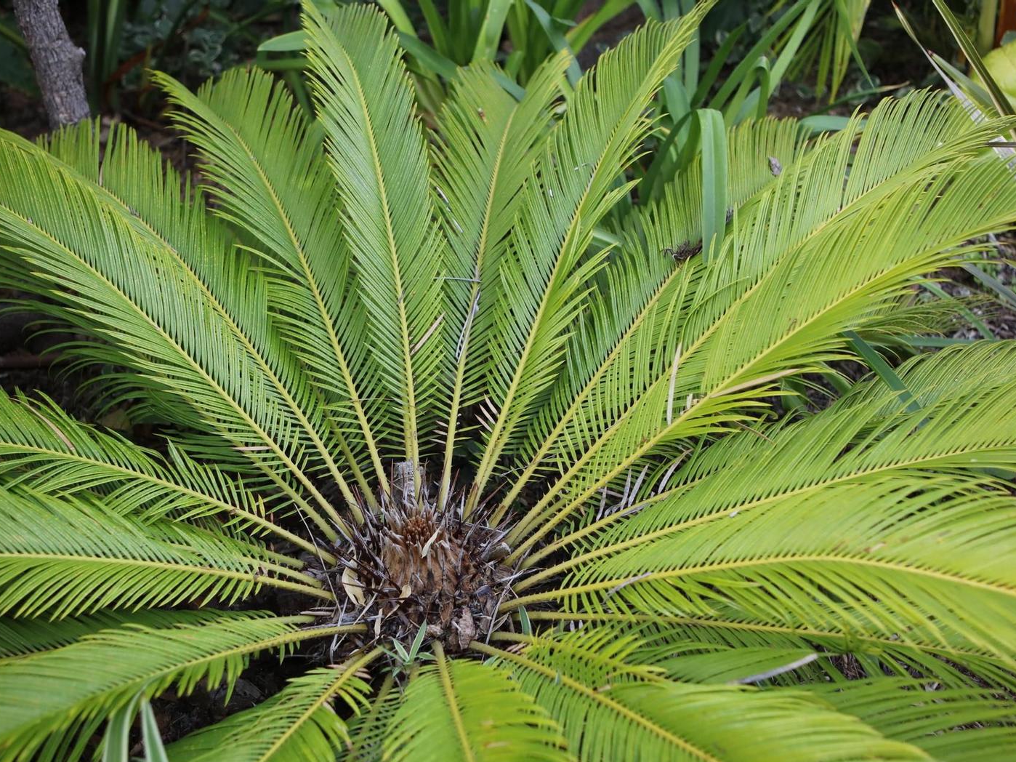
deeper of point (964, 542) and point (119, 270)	Point (119, 270)
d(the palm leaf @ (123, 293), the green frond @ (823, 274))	70 cm
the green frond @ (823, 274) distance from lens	96 cm
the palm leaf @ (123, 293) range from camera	102 cm
